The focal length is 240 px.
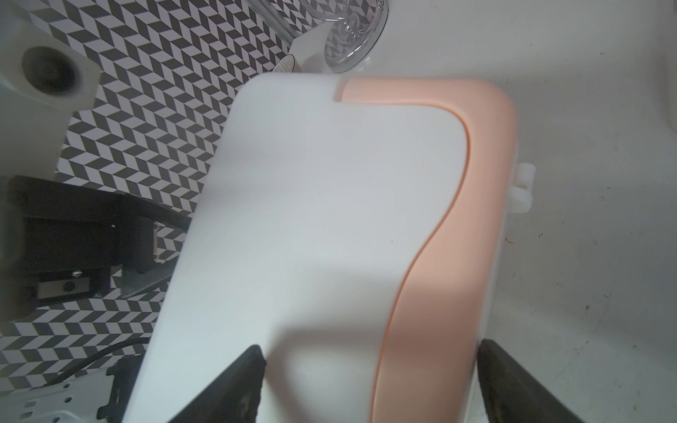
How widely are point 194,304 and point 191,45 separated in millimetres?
650

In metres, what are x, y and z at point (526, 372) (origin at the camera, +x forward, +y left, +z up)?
(0.070, -0.051, -0.042)

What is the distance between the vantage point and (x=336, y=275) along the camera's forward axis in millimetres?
93

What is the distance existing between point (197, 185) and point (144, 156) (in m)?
0.112

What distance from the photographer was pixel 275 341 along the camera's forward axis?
95 mm

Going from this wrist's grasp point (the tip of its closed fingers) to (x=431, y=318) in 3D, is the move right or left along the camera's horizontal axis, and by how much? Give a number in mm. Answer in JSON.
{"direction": "right", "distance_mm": 25}

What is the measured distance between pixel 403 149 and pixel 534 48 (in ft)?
0.869

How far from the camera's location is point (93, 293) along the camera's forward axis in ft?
0.513

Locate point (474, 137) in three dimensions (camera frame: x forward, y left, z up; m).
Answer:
(0.089, -0.045, 0.030)

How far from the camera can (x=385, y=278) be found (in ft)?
0.282

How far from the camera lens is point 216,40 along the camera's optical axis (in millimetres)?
562

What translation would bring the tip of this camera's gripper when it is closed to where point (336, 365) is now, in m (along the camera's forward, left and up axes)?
(-0.010, 0.007, 0.002)

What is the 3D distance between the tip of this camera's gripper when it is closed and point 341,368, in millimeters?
12

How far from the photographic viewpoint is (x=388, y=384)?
79 mm

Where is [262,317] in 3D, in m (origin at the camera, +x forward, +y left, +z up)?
(0.099, 0.039, -0.038)

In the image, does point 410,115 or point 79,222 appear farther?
point 79,222

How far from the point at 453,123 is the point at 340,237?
0.201ft

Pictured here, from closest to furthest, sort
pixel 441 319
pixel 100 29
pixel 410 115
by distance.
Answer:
pixel 441 319, pixel 410 115, pixel 100 29

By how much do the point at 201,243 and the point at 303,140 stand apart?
0.236ft

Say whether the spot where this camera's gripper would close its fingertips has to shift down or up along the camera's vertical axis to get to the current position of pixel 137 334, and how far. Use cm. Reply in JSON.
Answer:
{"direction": "down", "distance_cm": 19.4}

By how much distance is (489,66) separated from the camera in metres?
0.270

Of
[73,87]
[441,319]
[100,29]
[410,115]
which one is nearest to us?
[441,319]

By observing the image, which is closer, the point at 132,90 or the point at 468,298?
the point at 468,298

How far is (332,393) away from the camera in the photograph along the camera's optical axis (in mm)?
83

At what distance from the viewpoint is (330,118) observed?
0.112m

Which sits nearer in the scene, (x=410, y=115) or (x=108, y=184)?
(x=410, y=115)

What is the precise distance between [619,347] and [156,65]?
0.781 metres
